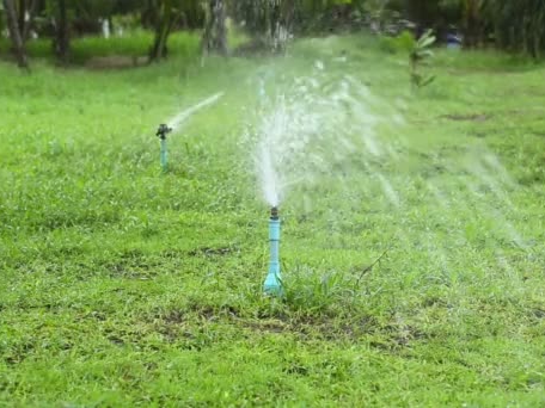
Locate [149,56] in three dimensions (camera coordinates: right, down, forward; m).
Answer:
(-2.07, -2.50, 15.18)

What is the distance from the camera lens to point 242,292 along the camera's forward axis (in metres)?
4.14

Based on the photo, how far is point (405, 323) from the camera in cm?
385

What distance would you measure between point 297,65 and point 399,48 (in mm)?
3025

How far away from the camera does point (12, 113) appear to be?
9.70 m

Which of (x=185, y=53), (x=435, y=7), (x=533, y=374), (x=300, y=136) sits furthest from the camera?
(x=435, y=7)

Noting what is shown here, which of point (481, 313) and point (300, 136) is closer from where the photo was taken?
point (481, 313)

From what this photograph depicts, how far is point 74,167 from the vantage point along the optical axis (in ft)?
22.1

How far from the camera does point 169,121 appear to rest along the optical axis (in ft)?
30.4

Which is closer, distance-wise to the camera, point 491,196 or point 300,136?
point 491,196

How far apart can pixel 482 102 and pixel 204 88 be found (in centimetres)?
363

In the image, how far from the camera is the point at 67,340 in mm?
3622

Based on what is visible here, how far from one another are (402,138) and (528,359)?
516 centimetres

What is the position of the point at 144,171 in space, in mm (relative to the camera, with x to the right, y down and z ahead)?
(-955, -244, 6673)

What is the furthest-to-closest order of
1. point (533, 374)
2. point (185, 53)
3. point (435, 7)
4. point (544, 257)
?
point (435, 7)
point (185, 53)
point (544, 257)
point (533, 374)

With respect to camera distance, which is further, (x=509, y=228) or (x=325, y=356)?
(x=509, y=228)

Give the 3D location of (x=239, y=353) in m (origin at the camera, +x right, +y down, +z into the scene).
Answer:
(-0.13, 0.58, 3.48)

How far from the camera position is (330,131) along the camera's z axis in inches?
337

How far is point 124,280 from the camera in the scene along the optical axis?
14.3 feet

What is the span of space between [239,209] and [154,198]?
0.57 metres

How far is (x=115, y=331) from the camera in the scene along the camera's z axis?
3.76 meters

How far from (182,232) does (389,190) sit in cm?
176

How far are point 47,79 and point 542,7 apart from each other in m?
8.70
